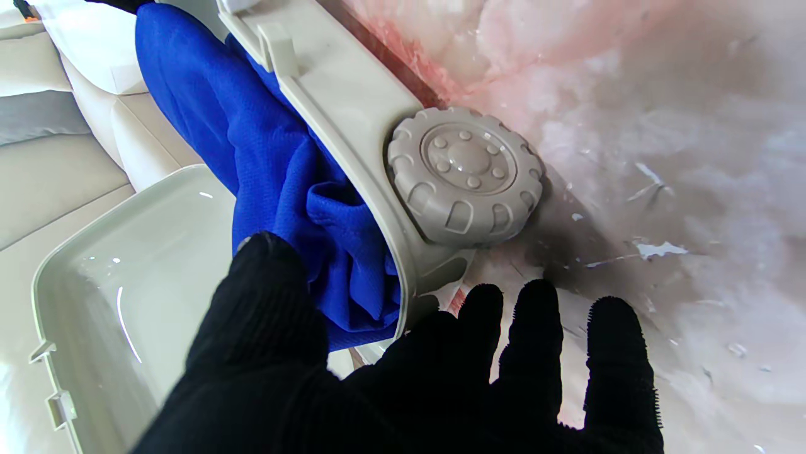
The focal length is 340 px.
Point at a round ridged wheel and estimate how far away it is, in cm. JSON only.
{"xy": [466, 166], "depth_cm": 11.1}
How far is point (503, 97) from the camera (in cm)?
13.3
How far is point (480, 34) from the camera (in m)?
0.128
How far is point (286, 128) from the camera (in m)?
0.147
